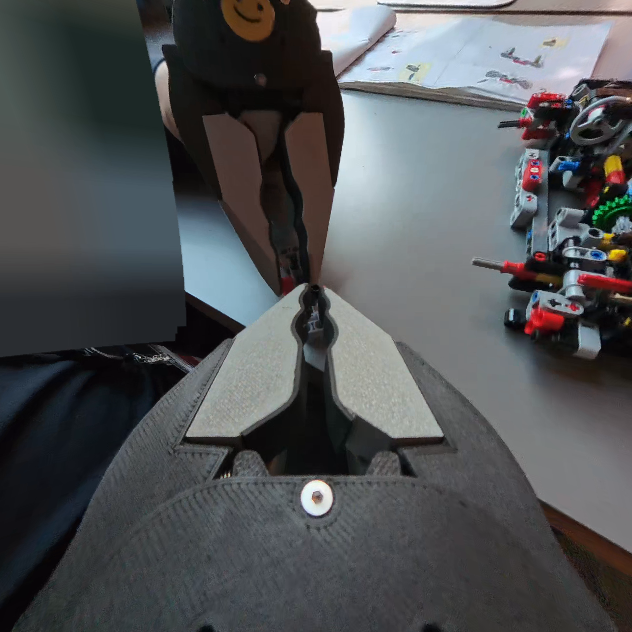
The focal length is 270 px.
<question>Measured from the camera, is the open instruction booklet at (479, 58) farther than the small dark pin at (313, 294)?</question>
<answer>Yep</answer>
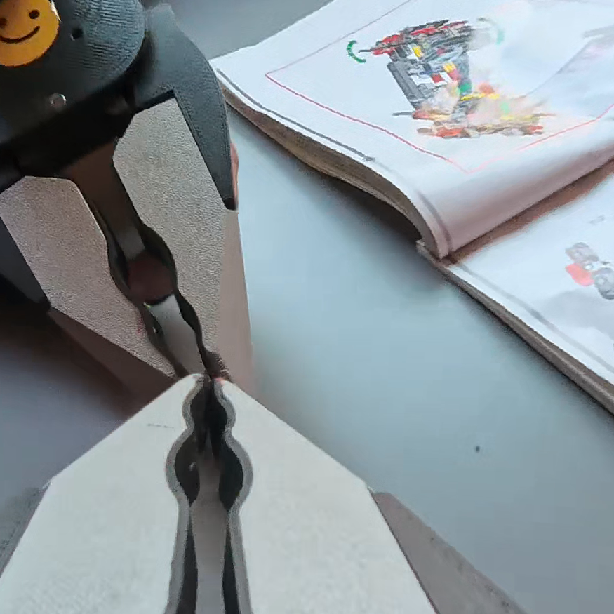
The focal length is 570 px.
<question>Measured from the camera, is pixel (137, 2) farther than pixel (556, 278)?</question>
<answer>Nope</answer>
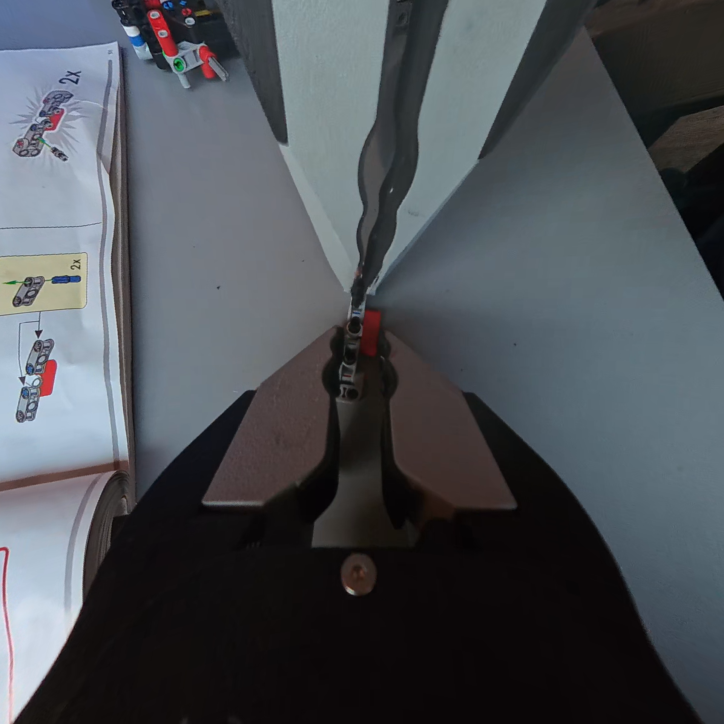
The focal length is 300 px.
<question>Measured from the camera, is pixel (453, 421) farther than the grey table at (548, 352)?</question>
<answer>Nope</answer>
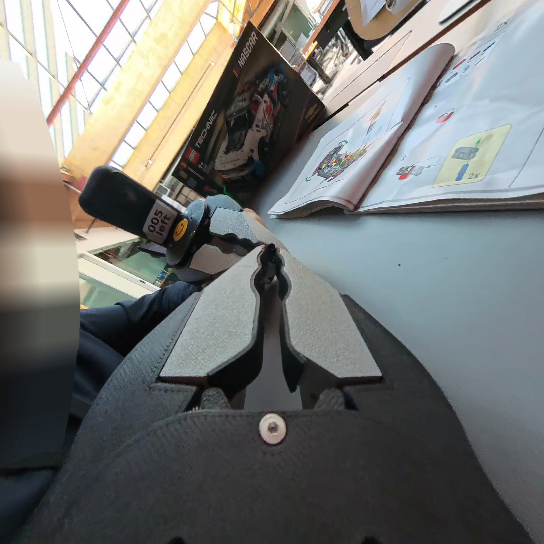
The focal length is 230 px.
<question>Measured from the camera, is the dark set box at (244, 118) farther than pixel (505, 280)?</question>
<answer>Yep</answer>
